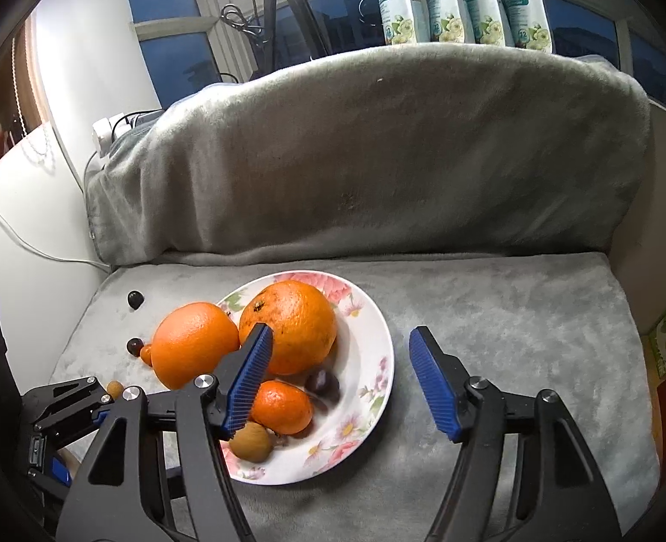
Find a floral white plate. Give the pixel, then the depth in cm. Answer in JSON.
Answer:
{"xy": [371, 334], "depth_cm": 17.8}

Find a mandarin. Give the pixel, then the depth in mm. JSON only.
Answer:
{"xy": [281, 407], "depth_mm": 142}

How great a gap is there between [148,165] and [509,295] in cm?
41.0

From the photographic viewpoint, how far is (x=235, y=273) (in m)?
0.308

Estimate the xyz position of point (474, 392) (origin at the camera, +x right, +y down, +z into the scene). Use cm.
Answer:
(4.4, 3.9, 6.8)

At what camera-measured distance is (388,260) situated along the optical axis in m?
0.264

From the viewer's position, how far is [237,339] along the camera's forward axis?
175 mm

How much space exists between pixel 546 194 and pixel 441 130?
112 mm

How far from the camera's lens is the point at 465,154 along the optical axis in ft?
0.567

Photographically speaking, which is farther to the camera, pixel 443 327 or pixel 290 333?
pixel 443 327

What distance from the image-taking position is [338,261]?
282 mm

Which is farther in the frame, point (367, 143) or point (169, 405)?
point (367, 143)

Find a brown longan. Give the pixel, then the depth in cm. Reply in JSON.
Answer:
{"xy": [251, 441], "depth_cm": 13.0}

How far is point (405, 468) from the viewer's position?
0.126m

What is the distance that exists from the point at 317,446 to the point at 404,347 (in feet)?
0.318

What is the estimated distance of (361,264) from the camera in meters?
0.265

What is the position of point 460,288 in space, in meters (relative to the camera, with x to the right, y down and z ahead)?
(0.111, 0.016, 0.211)

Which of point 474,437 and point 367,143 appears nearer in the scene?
point 474,437

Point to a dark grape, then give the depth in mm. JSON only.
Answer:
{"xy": [322, 386], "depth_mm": 162}

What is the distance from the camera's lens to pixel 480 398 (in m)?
0.064

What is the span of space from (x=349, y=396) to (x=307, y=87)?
22.5 cm
